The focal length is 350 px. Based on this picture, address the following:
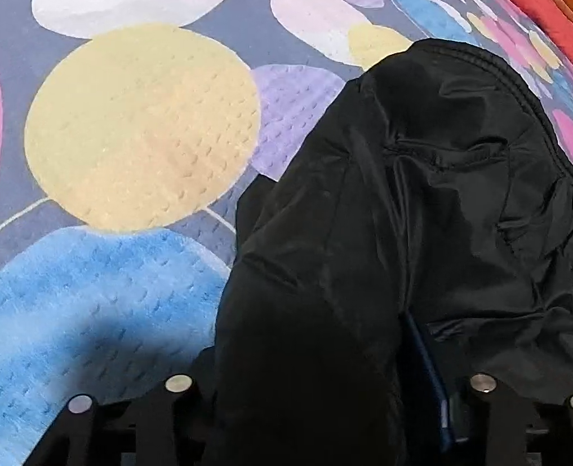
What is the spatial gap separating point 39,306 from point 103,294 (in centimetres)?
2.3

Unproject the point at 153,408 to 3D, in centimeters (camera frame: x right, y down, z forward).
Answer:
(-3.1, 3.9, 6.8)

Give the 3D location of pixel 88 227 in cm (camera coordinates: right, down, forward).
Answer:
(-6.8, -0.2, 10.5)

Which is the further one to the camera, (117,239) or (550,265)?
(550,265)

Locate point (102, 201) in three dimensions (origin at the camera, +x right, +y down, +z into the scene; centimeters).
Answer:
(-6.5, -1.1, 10.9)

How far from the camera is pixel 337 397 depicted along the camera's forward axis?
0.074m

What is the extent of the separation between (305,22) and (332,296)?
180 millimetres

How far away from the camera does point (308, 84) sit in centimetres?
16.9

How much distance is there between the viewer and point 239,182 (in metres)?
0.133

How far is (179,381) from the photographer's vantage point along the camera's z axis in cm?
7.8

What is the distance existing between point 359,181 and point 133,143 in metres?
0.087

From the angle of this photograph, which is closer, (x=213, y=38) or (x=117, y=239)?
(x=117, y=239)

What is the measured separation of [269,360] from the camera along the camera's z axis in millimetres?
80

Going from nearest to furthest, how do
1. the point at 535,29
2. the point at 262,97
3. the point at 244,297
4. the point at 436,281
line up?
the point at 244,297 → the point at 436,281 → the point at 262,97 → the point at 535,29

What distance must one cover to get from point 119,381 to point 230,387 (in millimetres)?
44

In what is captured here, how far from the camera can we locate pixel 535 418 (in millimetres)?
54

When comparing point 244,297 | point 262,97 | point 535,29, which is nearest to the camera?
point 244,297

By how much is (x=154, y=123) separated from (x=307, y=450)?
0.406ft

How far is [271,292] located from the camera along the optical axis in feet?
0.310

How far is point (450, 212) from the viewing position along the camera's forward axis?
0.128m

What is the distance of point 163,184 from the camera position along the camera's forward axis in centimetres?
12.1

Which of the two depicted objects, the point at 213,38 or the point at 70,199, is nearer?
the point at 70,199

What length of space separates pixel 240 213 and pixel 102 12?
0.451 ft
